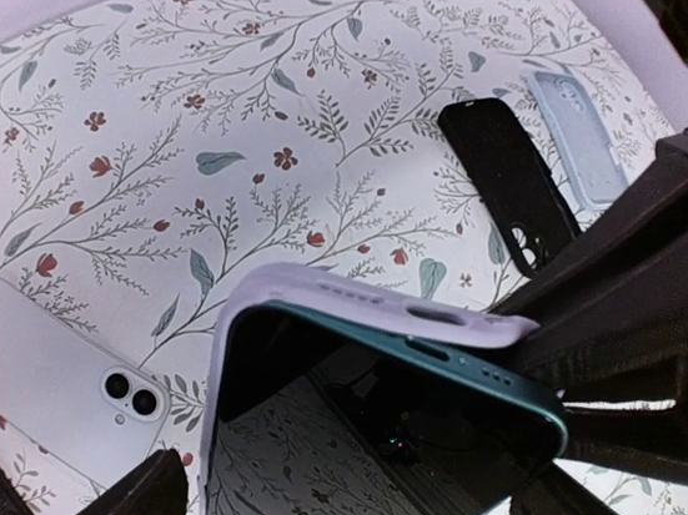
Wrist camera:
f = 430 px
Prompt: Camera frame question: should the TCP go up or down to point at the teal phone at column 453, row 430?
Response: up

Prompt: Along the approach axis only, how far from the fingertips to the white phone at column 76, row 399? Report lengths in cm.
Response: 8.2 centimeters

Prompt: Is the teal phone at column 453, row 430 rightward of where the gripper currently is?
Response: yep

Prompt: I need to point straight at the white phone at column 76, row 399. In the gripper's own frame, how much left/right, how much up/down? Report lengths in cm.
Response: left: 15.0 centimeters, down: 6.6 centimeters

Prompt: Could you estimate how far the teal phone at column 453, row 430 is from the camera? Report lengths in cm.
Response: 7.4 centimeters

